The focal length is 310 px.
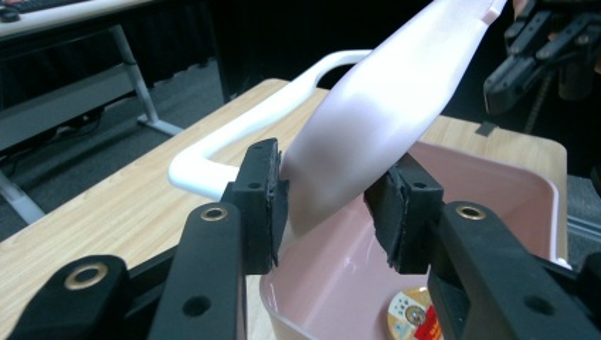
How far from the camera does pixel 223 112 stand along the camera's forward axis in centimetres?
63.0

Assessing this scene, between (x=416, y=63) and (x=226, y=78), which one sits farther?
(x=226, y=78)

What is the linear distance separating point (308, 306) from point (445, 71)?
0.884 ft

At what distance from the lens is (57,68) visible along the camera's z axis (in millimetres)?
1597

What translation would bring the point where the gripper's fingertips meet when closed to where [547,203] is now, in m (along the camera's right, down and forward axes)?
(0.186, 0.019, 0.128)

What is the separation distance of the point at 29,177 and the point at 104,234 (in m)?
1.549

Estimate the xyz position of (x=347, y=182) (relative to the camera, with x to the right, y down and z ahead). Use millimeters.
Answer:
(14, 3, 89)

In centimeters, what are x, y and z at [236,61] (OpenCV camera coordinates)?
(-32.0, -53.8, 151.8)

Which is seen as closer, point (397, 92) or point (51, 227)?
point (397, 92)

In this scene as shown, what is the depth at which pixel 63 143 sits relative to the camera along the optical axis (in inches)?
67.47

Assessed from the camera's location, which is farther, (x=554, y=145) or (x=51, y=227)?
(x=554, y=145)

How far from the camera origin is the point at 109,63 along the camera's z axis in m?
1.778

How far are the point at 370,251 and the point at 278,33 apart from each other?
1225 millimetres

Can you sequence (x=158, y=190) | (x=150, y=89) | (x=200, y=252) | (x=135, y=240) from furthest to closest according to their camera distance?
(x=150, y=89)
(x=158, y=190)
(x=135, y=240)
(x=200, y=252)

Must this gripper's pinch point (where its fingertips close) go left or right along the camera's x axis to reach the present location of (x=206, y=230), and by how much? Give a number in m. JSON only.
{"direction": "left", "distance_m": 0.030}

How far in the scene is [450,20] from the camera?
90 millimetres

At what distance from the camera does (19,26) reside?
3.068ft

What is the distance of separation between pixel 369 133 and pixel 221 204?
1.70 inches

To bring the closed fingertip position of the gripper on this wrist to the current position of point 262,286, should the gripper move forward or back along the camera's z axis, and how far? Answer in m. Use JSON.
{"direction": "forward", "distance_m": 0.078}

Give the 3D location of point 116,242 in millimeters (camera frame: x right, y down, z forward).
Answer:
(-233, 92, 387)

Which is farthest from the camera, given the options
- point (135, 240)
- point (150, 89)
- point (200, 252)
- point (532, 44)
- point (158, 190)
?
point (150, 89)

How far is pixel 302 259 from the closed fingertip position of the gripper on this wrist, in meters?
0.177

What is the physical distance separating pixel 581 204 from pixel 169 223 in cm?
161.4

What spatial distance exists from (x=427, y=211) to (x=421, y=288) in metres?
0.253

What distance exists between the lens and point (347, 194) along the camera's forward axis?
0.301ft

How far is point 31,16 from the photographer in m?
1.007

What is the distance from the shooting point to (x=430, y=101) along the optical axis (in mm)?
84
